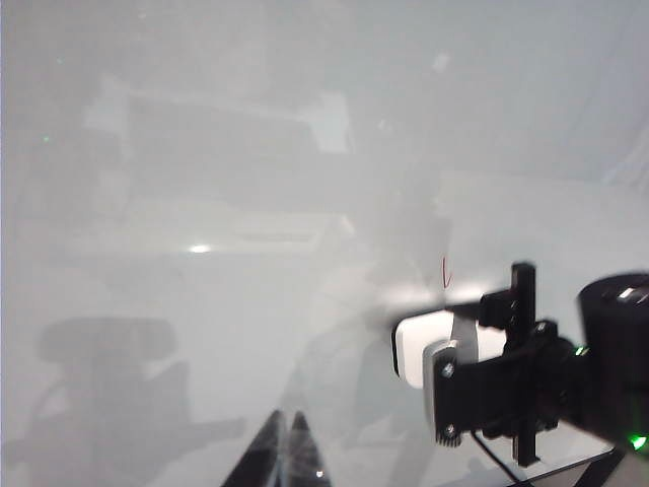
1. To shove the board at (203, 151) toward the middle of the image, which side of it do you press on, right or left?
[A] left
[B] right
[A]
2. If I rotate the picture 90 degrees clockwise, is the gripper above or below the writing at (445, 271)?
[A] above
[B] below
[A]
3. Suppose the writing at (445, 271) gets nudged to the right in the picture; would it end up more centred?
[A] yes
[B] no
[B]
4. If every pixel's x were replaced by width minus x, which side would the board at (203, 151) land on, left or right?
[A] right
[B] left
[A]
